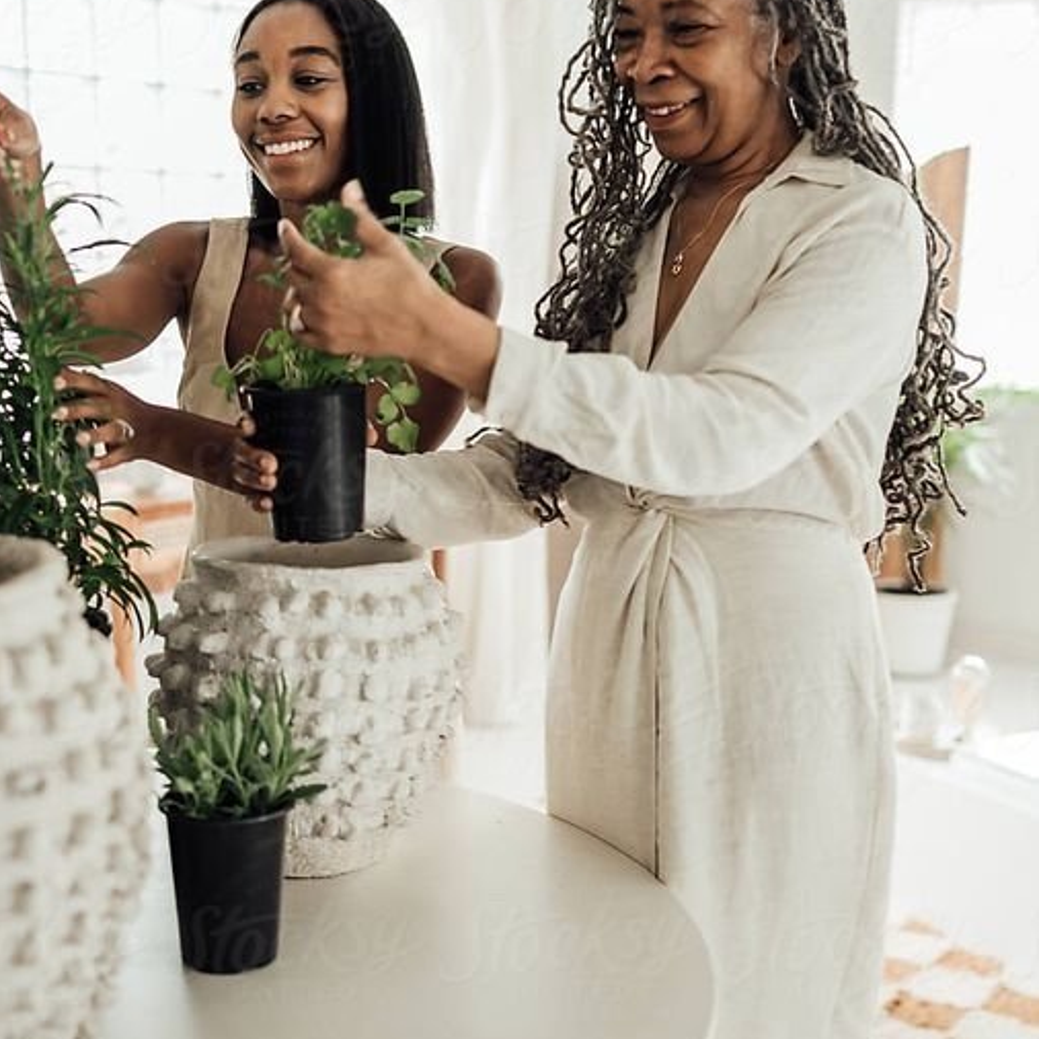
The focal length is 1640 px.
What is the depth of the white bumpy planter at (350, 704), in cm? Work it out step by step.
Edges: (304, 546), (304, 878)
Physical span: about 21.9 cm
Span in pixels = 878 - 546 = 332 px
Depth = focal length * physical span / span in pixels = 1640 * 21.9 / 332 = 108.2 cm
